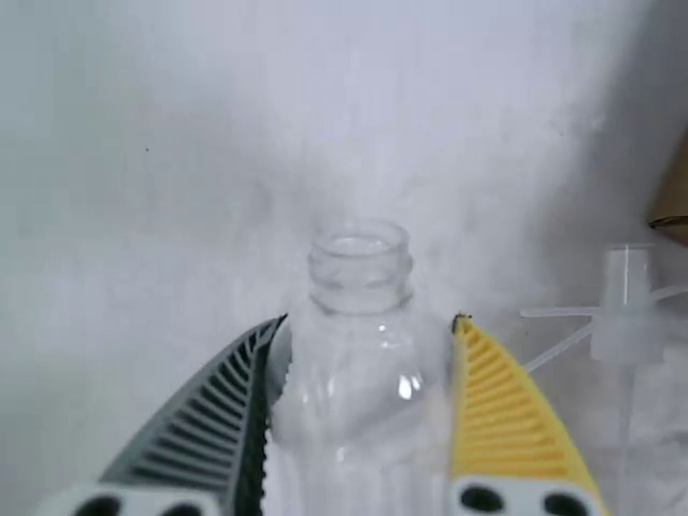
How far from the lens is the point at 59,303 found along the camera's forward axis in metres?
0.163

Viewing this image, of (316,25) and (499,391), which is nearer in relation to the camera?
(499,391)

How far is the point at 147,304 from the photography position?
16.4 cm

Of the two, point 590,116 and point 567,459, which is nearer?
point 567,459

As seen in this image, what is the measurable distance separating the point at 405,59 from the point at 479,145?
0.037 m

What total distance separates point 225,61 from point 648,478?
207 millimetres

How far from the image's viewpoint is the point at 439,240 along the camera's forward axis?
0.166 metres

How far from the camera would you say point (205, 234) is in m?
0.161

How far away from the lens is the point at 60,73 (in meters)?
0.151

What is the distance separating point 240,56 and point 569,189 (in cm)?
11.7

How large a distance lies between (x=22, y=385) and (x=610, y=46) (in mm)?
228

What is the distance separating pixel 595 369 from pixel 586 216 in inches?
2.12

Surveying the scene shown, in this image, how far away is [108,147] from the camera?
6.10 inches

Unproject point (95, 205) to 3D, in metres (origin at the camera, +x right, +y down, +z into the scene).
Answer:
(-0.077, -0.016, 0.158)

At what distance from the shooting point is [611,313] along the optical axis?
17.1 centimetres

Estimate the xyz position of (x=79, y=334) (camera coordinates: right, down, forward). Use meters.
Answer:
(-0.086, 0.027, 0.165)

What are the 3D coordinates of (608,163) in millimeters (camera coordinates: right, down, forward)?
(93, -31, 166)

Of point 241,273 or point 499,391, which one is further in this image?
point 241,273

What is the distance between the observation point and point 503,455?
0.085 metres

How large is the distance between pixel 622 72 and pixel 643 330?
89 mm

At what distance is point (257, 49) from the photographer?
15.3 cm
